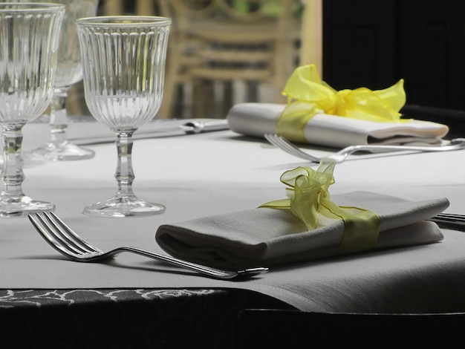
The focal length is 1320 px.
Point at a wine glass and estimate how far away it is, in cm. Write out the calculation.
Location: (124, 93)
Opposite edges: (124, 15), (124, 216)
Span in the image = 216 − 15 = 201 px
Physical span ≈ 16.0 cm
Depth = focal length × physical span ÷ span in the image = 1320 × 16.0 ÷ 201 = 105.1 cm
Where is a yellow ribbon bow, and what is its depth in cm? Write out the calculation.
Location: (334, 103)
Opposite edges: (288, 103), (404, 100)
Span in the image = √((404 − 288)² + (103 − 100)²) = 116 px
Physical span ≈ 12.3 cm
Depth = focal length × physical span ÷ span in the image = 1320 × 12.3 ÷ 116 = 140.0 cm
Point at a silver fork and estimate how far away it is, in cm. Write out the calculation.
Location: (93, 255)
Opposite edges: (29, 219), (263, 272)
Span in the image = √((263 − 29)² + (272 − 219)²) = 240 px
Physical span ≈ 17.0 cm
Depth = focal length × physical span ÷ span in the image = 1320 × 17.0 ÷ 240 = 93.5 cm
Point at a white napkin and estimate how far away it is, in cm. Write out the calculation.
Location: (293, 234)
Opposite edges: (160, 245), (447, 205)
Span in the image = √((447 − 160)² + (245 − 205)²) = 290 px
Physical span ≈ 19.9 cm
Depth = focal length × physical span ÷ span in the image = 1320 × 19.9 ÷ 290 = 90.6 cm
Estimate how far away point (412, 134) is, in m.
1.359
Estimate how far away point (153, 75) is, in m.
1.055
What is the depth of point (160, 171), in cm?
124.1
